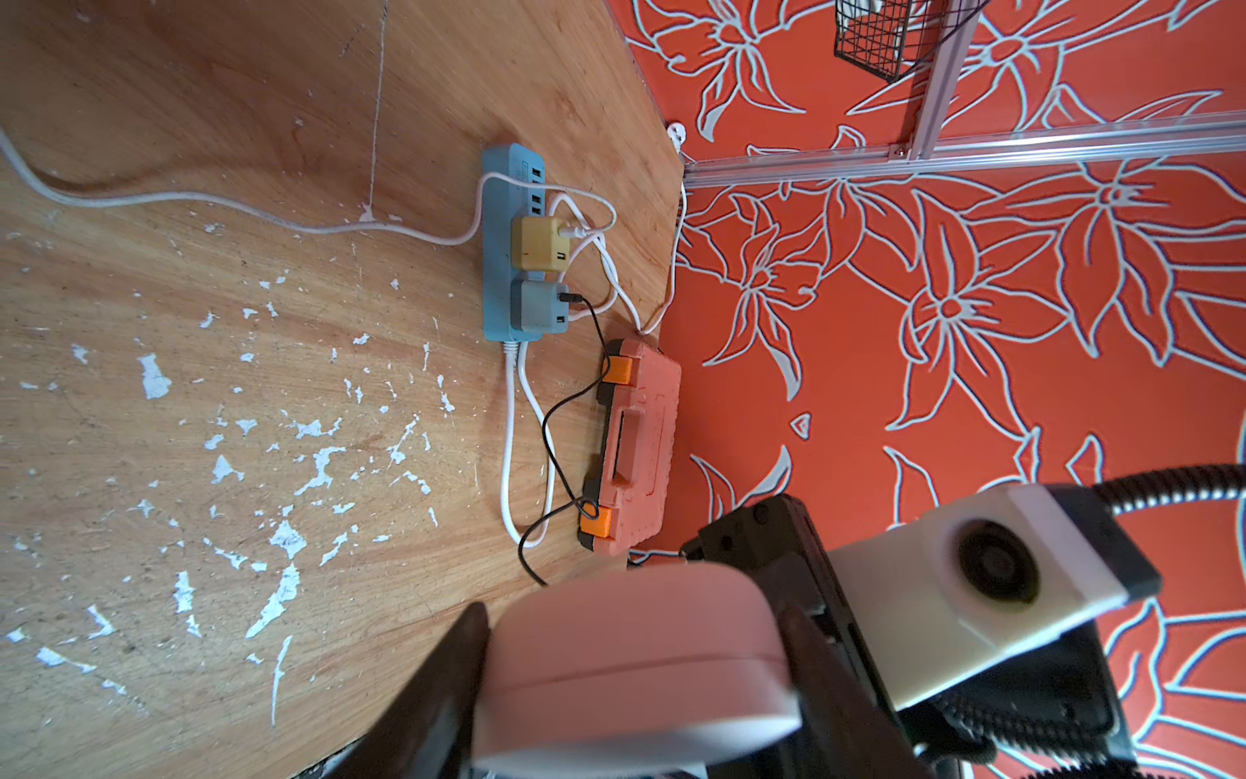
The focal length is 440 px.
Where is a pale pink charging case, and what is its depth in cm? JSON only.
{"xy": [638, 677], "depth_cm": 6.7}
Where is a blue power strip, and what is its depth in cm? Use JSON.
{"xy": [513, 285], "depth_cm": 37.9}
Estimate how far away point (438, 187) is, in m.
0.34
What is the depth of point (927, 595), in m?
0.15
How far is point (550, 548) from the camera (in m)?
0.53
